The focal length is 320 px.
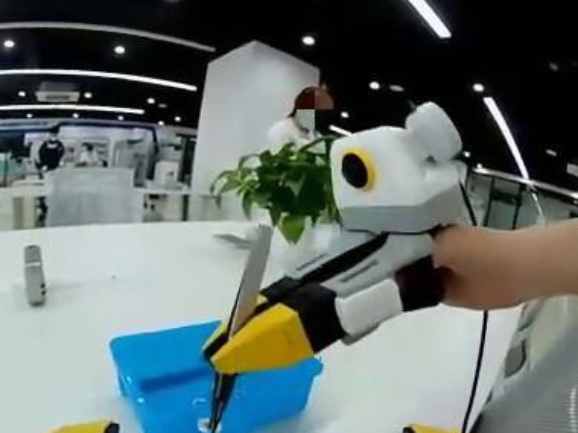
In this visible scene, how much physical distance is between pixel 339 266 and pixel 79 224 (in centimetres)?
162.6

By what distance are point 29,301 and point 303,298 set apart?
0.451 metres

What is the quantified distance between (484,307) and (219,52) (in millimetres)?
4115

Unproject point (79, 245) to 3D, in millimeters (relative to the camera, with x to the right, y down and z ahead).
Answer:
(-549, 56, 718)

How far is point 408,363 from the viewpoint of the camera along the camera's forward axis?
389mm

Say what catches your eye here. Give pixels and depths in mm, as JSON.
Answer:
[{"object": "blue container", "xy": [263, 401], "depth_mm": 228}, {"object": "potted plant", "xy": [285, 181], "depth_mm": 745}]

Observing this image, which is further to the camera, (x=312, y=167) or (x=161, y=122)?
(x=161, y=122)

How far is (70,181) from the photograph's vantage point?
1378 millimetres

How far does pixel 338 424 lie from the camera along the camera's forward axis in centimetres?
25.6

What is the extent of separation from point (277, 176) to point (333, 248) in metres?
0.578

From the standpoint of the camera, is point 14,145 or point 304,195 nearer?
point 304,195

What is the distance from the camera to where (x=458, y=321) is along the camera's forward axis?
57.8 centimetres

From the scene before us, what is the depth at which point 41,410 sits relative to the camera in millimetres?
183

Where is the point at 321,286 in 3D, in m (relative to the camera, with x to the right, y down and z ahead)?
(0.017, 0.036, 0.164)

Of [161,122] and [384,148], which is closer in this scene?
[384,148]

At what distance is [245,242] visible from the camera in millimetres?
959

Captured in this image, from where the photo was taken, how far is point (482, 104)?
11.585ft

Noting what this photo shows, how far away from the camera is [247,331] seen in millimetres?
147
